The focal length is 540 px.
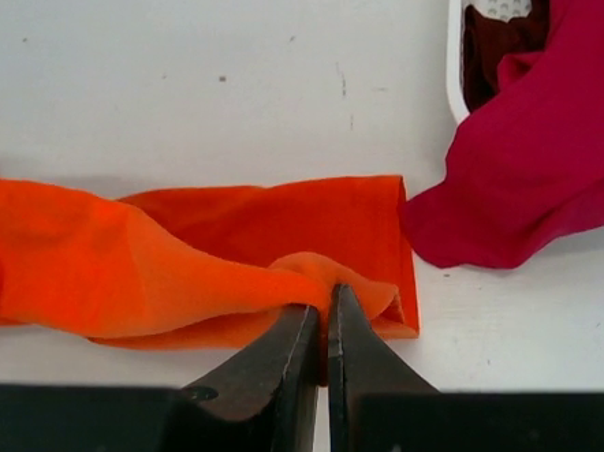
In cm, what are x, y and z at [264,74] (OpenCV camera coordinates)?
(-3.3, -13.8, 49.4)

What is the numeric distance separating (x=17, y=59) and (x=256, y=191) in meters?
0.287

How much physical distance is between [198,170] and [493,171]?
25.5cm

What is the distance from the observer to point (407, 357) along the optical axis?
0.411 meters

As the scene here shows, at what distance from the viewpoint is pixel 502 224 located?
0.377m

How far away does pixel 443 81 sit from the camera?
461 millimetres

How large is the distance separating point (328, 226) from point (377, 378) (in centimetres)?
36.2

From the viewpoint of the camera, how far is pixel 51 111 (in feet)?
1.719

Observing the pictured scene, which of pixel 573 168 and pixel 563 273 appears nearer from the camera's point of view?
pixel 573 168

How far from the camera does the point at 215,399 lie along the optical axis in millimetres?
73

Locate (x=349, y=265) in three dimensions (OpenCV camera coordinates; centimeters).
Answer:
(3.9, 3.2, 43.3)

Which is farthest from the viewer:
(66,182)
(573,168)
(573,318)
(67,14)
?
(67,14)

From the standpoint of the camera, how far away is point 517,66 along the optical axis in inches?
15.35

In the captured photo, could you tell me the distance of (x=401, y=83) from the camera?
468 mm

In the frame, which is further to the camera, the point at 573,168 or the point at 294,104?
the point at 294,104

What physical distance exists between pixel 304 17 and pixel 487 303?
307 mm

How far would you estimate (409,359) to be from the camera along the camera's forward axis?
16.14 inches

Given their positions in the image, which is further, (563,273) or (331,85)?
(331,85)

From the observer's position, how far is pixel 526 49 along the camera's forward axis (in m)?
0.409

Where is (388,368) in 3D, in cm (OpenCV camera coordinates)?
(1.4, 2.3, 8.6)

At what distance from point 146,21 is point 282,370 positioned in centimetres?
51.6

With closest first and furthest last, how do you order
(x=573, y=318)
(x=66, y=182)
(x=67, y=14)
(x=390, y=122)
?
(x=573, y=318) → (x=390, y=122) → (x=66, y=182) → (x=67, y=14)

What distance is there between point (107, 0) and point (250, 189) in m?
0.255
